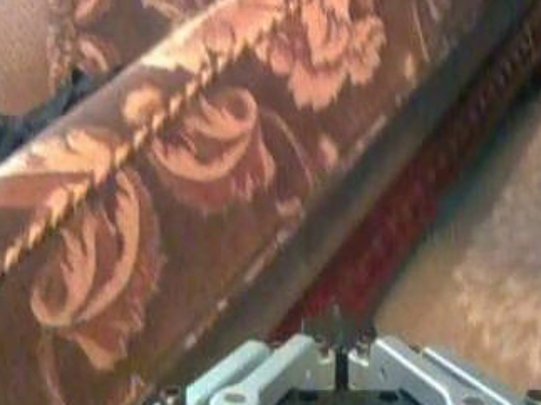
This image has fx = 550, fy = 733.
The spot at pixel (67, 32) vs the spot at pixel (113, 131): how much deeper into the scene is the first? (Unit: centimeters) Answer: About 59.7 cm
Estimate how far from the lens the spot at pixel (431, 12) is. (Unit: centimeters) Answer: About 81.0 cm
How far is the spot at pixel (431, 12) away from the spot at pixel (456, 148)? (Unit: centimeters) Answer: About 24.1 cm
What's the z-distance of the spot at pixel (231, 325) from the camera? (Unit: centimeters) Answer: About 70.9 cm
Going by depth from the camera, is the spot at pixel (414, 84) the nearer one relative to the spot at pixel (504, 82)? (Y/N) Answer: Y
